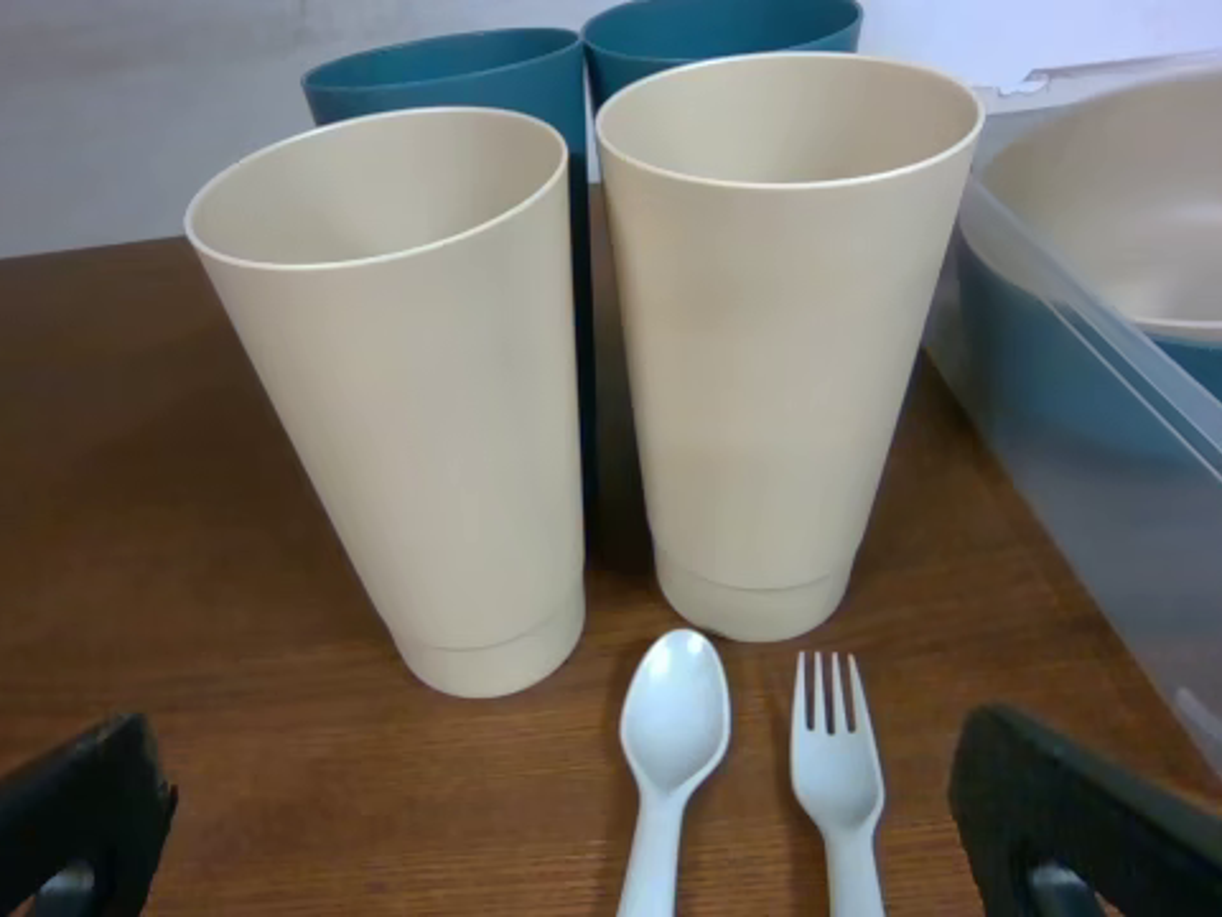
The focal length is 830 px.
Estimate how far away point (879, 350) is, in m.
0.20
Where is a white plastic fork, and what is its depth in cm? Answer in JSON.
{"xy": [833, 742], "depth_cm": 24.7}
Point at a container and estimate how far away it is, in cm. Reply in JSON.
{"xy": [1213, 531], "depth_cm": 20.7}
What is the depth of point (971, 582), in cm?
29.3
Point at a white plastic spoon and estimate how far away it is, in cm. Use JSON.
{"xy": [675, 711], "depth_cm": 25.7}
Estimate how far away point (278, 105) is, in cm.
56.0
